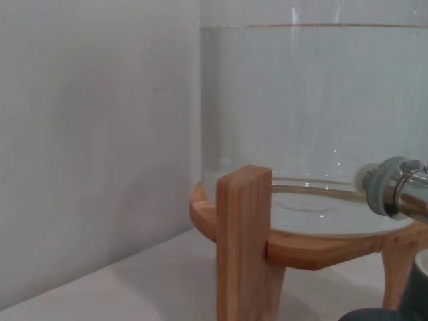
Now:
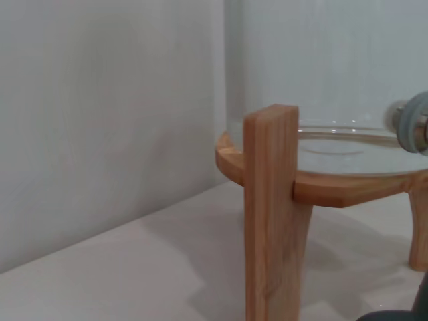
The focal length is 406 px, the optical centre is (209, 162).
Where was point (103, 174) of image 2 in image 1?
[73, 220]
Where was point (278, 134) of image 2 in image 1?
[251, 197]
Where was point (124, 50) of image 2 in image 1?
[100, 96]
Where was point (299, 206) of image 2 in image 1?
[272, 267]
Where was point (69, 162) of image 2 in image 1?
[37, 208]
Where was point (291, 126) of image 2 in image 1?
[264, 189]
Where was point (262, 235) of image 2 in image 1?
[234, 299]
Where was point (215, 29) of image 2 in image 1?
[192, 75]
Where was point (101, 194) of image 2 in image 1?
[70, 240]
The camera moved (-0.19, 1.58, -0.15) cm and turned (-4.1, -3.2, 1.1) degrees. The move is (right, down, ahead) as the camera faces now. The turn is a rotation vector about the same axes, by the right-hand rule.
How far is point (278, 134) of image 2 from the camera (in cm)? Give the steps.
Match in image 1: (251, 197)
Lens distortion: small
Corrected for the turn = (251, 197) rotated by (4.1, 3.2, -1.1) degrees = (274, 167)
Disparity in y = 167 - 134 = 33 px
Pixels from centre = 167 - 162 = 5 px
Depth = (focal length × move down - pixels from centre × move ahead) / disparity = (406 × 1.58 - 5 × (-0.15)) / 33 = (641.48 - (-0.75)) / 33 = 642.23 / 33 = 19.5 cm
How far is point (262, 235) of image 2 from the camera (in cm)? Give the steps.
Match in image 1: (234, 299)
Lens distortion: small
Corrected for the turn = (234, 299) rotated by (4.1, 3.2, -1.1) degrees = (258, 267)
Disparity in y = 267 - 235 = 32 px
Pixels from centre = 267 - 162 = 105 px
Depth = (focal length × move down - pixels from centre × move ahead) / disparity = (406 × 1.58 - 105 × (-0.15)) / 32 = (641.48 - (-15.75)) / 32 = 657.23 / 32 = 20.5 cm
